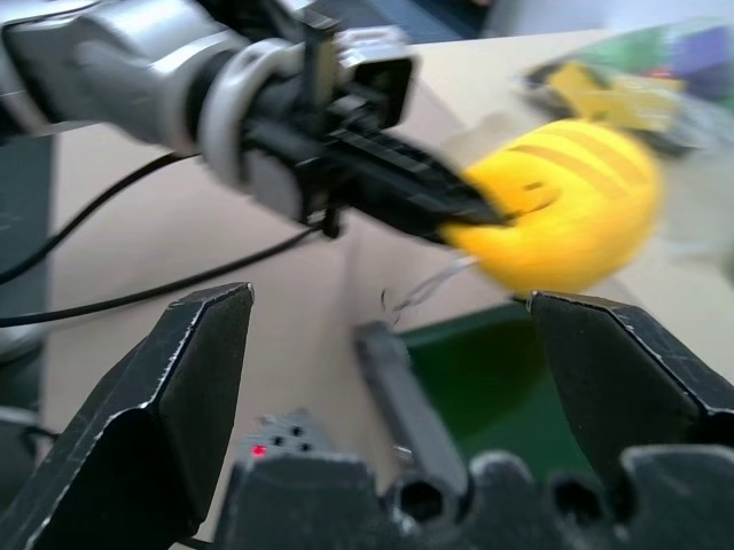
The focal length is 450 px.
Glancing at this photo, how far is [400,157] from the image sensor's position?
17.0 cm

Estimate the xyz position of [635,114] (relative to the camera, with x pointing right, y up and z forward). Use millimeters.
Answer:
(273, 161, 447)

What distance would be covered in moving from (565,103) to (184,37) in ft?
1.353

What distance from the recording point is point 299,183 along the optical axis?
172mm

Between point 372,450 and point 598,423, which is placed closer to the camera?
point 598,423

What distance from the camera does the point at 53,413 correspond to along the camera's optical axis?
0.767 ft

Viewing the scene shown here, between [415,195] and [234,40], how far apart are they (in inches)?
4.14

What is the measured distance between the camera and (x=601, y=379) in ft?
0.250

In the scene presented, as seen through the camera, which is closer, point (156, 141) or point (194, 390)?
point (194, 390)

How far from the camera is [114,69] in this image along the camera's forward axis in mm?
187

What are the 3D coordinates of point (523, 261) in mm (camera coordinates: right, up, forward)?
(58, 5, 162)

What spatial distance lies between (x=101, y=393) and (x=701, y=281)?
1.369 ft

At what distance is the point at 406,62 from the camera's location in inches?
8.07

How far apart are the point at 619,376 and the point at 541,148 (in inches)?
5.39

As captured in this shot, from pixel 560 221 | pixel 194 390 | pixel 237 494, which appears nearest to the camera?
pixel 237 494

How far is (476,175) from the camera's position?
7.35 inches

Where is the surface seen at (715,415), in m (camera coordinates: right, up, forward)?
(0.045, -0.018, 0.057)

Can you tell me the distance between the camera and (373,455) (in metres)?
0.234

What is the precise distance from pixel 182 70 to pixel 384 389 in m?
0.162

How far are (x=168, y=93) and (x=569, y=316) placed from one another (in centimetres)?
17.0

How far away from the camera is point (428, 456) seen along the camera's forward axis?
188 mm

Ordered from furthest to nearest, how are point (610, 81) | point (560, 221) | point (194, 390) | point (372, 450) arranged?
point (610, 81) → point (372, 450) → point (560, 221) → point (194, 390)

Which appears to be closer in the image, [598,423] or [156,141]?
[598,423]
